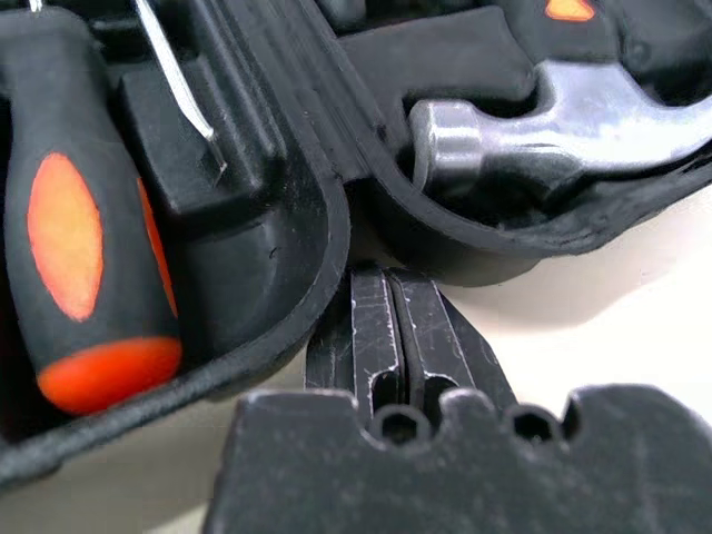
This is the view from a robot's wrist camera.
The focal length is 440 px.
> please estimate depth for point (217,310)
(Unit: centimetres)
roughly 9.5 centimetres
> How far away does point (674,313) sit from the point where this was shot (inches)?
roughly 4.5 inches
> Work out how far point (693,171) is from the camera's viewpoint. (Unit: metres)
roughly 0.106 metres
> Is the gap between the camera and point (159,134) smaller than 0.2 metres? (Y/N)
Y
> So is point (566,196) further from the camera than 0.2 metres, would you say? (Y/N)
N
